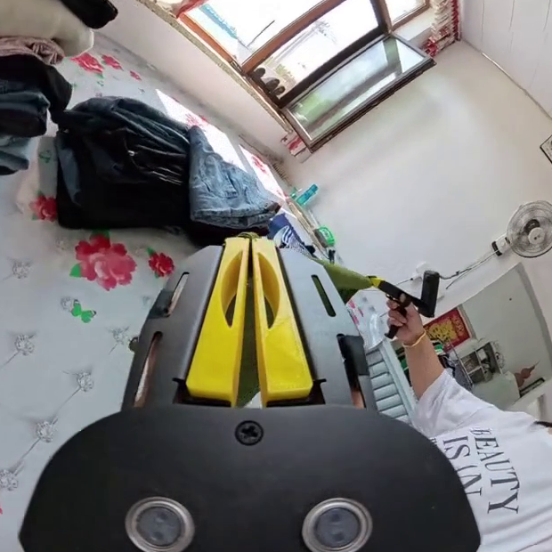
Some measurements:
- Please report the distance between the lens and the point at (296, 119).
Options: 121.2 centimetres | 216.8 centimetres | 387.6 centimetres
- 216.8 centimetres
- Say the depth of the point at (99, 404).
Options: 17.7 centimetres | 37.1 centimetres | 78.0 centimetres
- 37.1 centimetres
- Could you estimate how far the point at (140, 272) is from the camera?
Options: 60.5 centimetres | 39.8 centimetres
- 60.5 centimetres
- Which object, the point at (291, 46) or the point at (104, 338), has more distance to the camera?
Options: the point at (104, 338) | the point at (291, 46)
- the point at (291, 46)
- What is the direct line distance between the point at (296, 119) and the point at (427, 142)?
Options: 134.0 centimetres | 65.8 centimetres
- 134.0 centimetres
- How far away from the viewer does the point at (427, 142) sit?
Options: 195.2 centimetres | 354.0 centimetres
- 195.2 centimetres
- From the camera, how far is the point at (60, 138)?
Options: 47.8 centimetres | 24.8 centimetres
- 47.8 centimetres
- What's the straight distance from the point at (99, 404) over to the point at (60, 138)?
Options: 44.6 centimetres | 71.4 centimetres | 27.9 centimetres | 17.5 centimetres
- 71.4 centimetres
